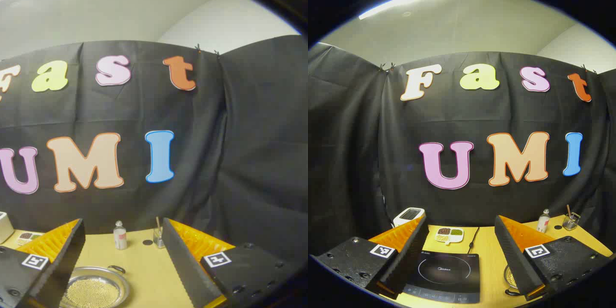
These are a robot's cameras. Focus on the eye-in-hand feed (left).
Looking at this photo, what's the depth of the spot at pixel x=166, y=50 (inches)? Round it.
Around 33 inches
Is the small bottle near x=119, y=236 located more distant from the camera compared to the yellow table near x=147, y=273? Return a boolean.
True
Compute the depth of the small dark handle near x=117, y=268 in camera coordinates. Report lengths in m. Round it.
Around 0.47 metres
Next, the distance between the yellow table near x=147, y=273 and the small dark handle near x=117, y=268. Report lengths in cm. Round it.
Around 13 centimetres
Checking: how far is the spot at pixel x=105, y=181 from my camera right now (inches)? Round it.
Around 31 inches
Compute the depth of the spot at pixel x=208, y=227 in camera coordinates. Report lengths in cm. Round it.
Around 92 centimetres
